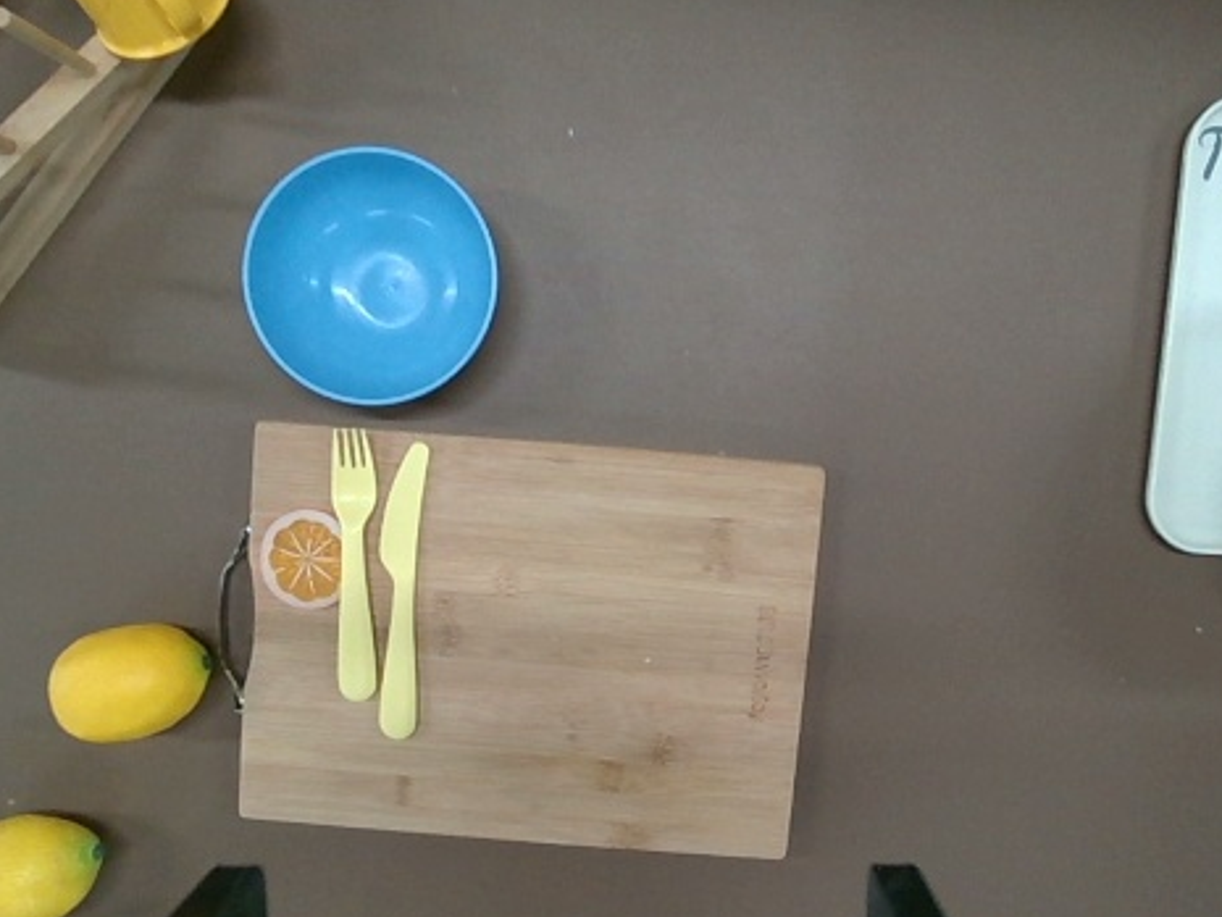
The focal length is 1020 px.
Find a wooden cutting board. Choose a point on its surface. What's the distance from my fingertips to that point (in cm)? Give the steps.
Where the fingertips would meet: pixel (570, 887), depth ≈ 16.4 cm
Wooden cutting board: pixel (611, 597), depth ≈ 59.6 cm
Forward = object depth - fingertip depth = 59.6 - 16.4 = 43.2 cm
Right of the fingertips ≈ -0.3 cm
Down from the fingertips ≈ -0.7 cm
Straight-line distance = sqrt(forward^2 + right^2 + down^2) = sqrt(43.2^2 + (-0.3)^2 + (-0.7)^2) = 43.2 cm
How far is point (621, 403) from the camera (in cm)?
60.0
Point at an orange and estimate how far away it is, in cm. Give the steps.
Position in the image: (300, 542)
Opposite edges: (300, 511), (300, 605)
Size in the image = 605 - 511 = 94 px
Real size ≈ 5.5 cm
Distance from the camera = focal length * real size / size in the image = 1020 * 5.5 / 94 = 59.7 cm
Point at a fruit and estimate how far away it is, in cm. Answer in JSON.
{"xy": [22, 871], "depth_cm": 56.3}
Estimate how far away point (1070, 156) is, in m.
0.593
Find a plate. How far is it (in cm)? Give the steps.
Position in the image: (371, 256)
Opposite edges: (369, 148), (369, 405)
Size in the image = 405 - 148 = 257 px
Real size ≈ 13.7 cm
Distance from the camera = focal length * real size / size in the image = 1020 * 13.7 / 257 = 54.4 cm
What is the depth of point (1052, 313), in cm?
60.1
